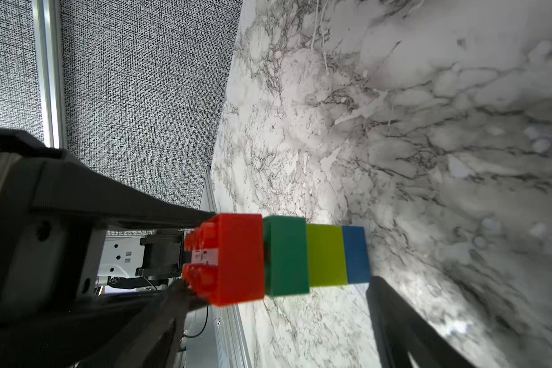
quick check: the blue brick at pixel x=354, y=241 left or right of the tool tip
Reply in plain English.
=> To bring the tool in line with the blue brick at pixel x=354, y=241, nudge it right.
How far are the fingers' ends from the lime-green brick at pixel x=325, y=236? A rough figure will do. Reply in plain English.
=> The gap between the jaw tips and the lime-green brick at pixel x=325, y=236 is about 4cm.
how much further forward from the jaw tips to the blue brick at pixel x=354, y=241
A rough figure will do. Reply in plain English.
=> The blue brick at pixel x=354, y=241 lies ahead of the gripper tips, along the gripper axis, by 4cm.
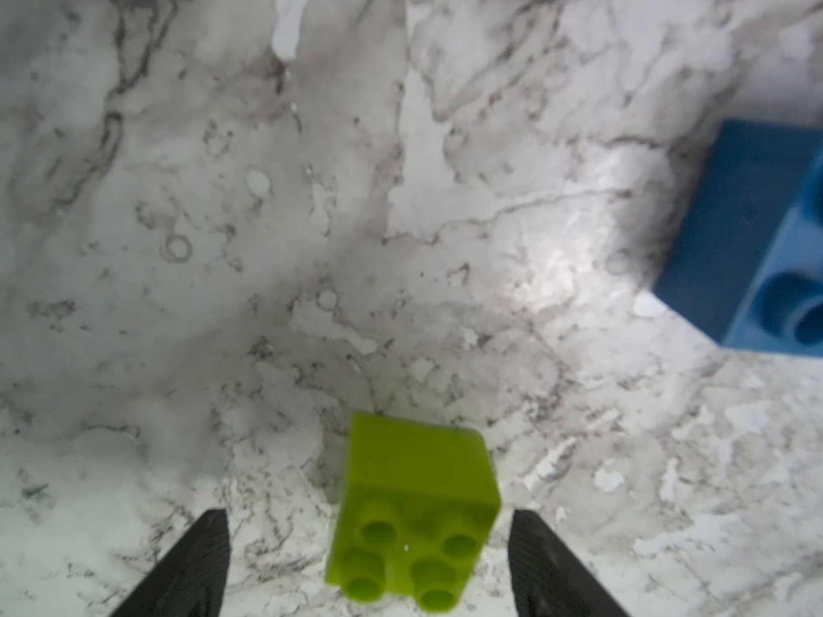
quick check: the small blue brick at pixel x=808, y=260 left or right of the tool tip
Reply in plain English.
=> To bring the tool in line with the small blue brick at pixel x=808, y=260, nudge it right.
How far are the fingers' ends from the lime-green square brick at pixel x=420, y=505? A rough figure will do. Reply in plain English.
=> The gap between the jaw tips and the lime-green square brick at pixel x=420, y=505 is about 2cm.
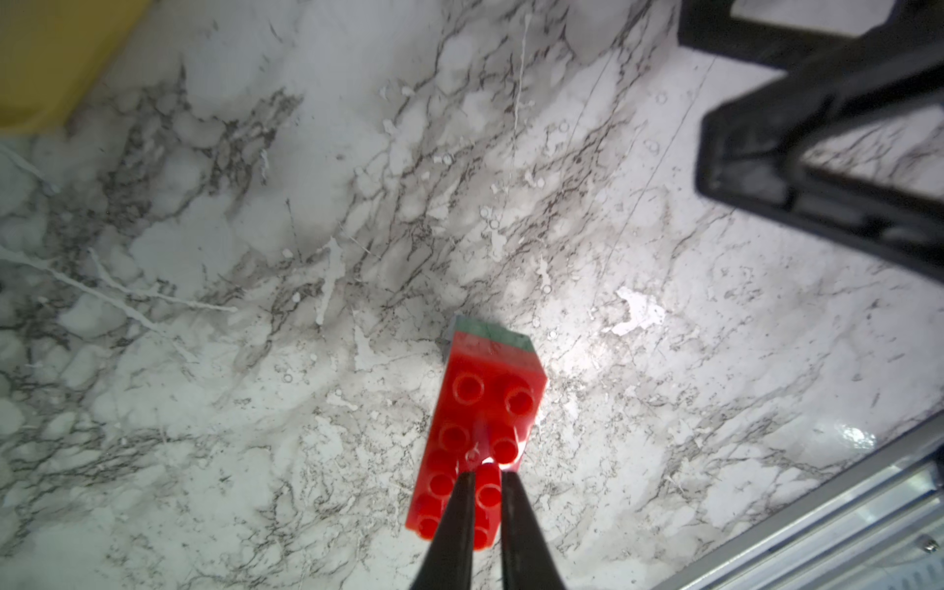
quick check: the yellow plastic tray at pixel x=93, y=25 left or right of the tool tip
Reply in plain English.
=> To bring the tool in line with the yellow plastic tray at pixel x=93, y=25, nudge it left.
